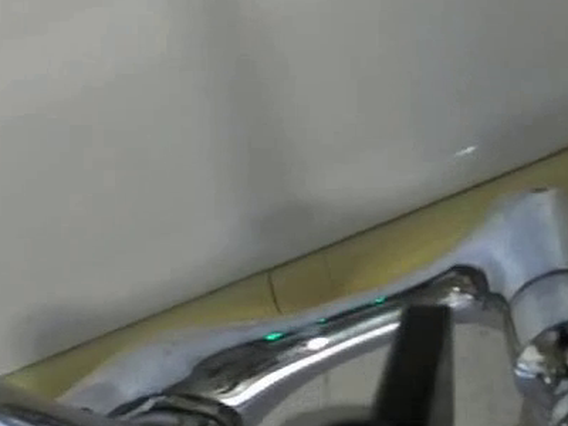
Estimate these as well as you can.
Pick the farther one: the point at x=26, y=217 or the point at x=543, y=31.
Answer:
That's the point at x=26, y=217.
Please give distance of the point at x=310, y=186 from the point at x=543, y=31. Report lengths in centimeters.
Answer:
12cm or so.
I need the actual distance from the point at x=26, y=217 to the point at x=457, y=303, not the on-screen one. Report lengths in centimeters.
Answer:
roughly 29cm
